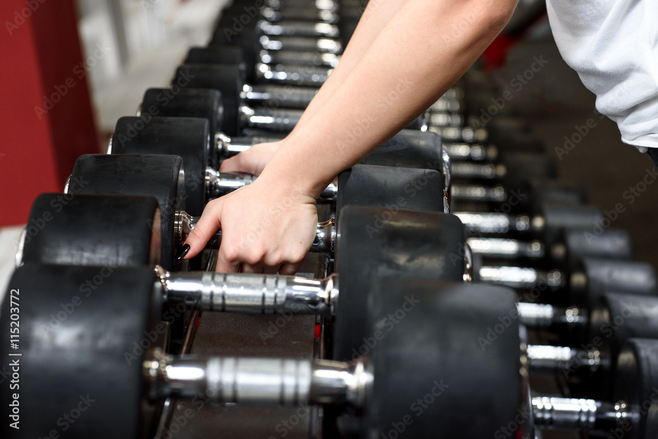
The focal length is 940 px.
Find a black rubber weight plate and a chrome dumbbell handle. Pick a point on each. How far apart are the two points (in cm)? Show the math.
Black rubber weight plate: pixel (388, 257), depth ~ 66.1 cm
Chrome dumbbell handle: pixel (258, 379), depth ~ 61.1 cm
Offset across the image ~ 11.6 cm
Depth offset = 66.1 - 61.1 = 5.0 cm
Total distance = sqrt(offset across the image**2 + depth offset**2) = sqrt(11.6**2 + 5.0**2) = 12.6 cm
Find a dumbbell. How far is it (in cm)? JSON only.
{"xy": [256, 292], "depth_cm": 67.8}
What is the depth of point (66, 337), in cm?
59.3
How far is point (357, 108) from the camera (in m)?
0.71
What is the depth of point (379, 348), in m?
0.60
